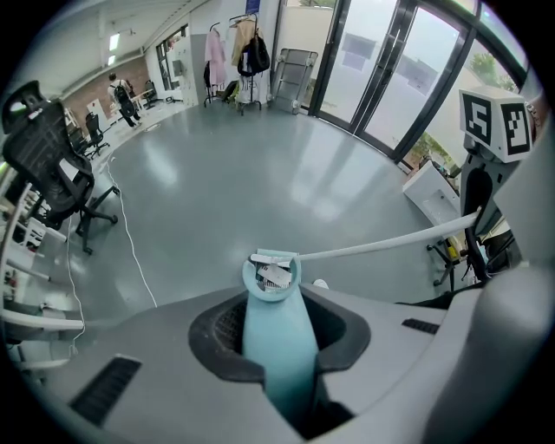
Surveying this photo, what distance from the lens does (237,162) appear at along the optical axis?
3.541 feet

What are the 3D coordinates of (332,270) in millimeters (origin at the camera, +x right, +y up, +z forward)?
(338, -300, 745)

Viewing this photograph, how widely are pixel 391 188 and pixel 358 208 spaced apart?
2.544ft

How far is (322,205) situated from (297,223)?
0.862 feet

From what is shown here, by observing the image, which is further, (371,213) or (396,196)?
(396,196)

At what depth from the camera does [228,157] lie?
1.10 m

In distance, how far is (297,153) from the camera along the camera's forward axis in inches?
49.38

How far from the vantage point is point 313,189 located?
103.8 centimetres

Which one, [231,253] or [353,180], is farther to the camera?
[353,180]

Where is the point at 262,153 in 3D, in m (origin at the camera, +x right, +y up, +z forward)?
(-0.148, 0.678, 1.188)

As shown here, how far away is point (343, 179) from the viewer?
46.02 inches

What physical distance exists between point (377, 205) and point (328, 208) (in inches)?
23.15

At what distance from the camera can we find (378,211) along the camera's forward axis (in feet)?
3.42

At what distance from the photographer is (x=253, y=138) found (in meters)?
1.31

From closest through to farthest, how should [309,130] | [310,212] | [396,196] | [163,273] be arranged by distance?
1. [163,273]
2. [310,212]
3. [396,196]
4. [309,130]

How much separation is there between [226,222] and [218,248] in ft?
0.57

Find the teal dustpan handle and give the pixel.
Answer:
(275,334)

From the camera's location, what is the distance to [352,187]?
112.7 cm
